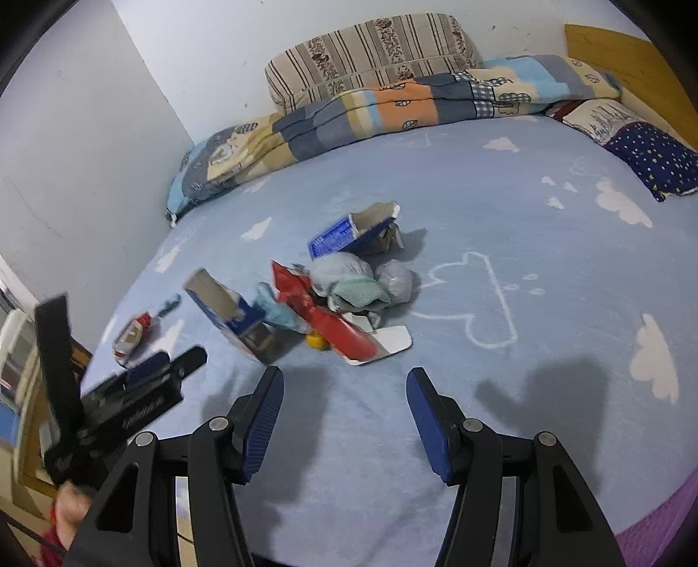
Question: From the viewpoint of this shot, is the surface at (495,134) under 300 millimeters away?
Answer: no

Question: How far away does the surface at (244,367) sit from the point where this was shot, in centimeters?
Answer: about 30.5 centimeters

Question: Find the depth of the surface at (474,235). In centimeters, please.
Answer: about 31.1 centimeters

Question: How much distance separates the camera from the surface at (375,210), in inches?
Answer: about 11.0 inches

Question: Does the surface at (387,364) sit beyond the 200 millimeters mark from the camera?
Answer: yes

